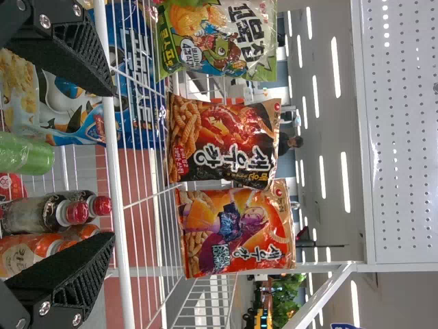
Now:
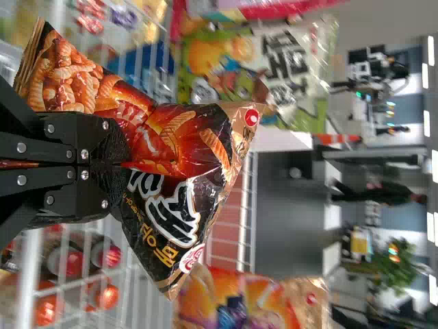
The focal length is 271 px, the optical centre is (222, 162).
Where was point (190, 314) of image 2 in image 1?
[197, 225]
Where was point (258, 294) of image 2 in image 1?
[245, 198]
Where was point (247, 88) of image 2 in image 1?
[224, 49]
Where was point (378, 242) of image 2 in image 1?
hidden
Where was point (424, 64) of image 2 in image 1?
[286, 35]
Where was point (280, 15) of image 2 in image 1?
out of view
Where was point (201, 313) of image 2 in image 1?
[206, 222]
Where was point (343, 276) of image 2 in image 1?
hidden
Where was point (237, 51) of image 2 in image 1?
[212, 18]
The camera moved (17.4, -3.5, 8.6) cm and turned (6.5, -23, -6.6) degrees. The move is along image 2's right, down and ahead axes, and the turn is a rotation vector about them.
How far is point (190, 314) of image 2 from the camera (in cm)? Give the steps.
In image 1: (197, 225)
Lens distortion: small
Corrected for the turn = (197, 225) rotated by (-6.5, 23, 6.6) degrees = (300, 265)
Parallax in x = 300 - 190 = 110 px
Pixels from centre = 300 - 222 = 78 px
Depth = (focal length * move right - pixels from centre * move ahead) / parallax = (271 * 17.4 - 78 * 8.6) / 110 = (4715.4 - 670.8) / 110 = 4044.6 / 110 = 36.8 cm
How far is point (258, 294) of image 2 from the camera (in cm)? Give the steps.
In image 1: (245, 198)
Lens distortion: small
Corrected for the turn = (245, 198) rotated by (-6.5, 23, 6.6) degrees = (360, 247)
Parallax in x = 360 - 258 = 102 px
Pixels from centre = 360 - 222 = 138 px
Depth = (focal length * move right - pixels from centre * move ahead) / parallax = (271 * 17.4 - 138 * 8.6) / 102 = (4715.4 - 1186.8) / 102 = 3528.6 / 102 = 34.6 cm
